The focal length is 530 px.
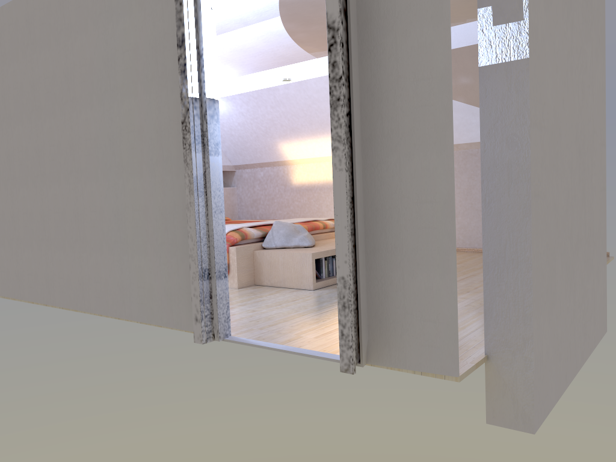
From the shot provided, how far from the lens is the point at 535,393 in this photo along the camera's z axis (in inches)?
93.3

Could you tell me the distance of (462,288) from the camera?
4.15m

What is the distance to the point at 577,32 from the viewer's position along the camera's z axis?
3.04 metres

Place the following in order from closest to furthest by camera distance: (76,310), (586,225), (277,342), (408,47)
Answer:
(408,47) < (277,342) < (586,225) < (76,310)

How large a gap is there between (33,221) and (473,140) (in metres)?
4.69

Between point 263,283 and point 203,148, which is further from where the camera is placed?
point 263,283

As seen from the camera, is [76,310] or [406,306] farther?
[76,310]

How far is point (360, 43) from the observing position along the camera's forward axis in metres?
2.34

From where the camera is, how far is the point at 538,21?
2.37 meters

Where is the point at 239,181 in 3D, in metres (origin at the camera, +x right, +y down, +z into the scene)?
(-1.12, -0.81, 8.73)

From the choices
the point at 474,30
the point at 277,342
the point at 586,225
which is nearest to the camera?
the point at 277,342

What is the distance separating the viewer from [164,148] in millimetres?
3201

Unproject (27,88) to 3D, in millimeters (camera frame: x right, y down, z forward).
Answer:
(-2175, -1105, 4144)

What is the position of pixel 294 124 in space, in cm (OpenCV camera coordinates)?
(-19, -147, 733)

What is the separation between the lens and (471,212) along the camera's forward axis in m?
6.43

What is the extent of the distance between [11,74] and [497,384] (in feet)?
13.9

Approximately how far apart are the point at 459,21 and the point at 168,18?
316 centimetres

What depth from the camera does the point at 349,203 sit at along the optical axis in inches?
88.6

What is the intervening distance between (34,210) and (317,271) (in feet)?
7.66

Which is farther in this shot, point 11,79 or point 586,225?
point 11,79

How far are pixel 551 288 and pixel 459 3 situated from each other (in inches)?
121

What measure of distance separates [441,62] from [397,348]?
3.98 ft

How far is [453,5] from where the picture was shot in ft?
15.4
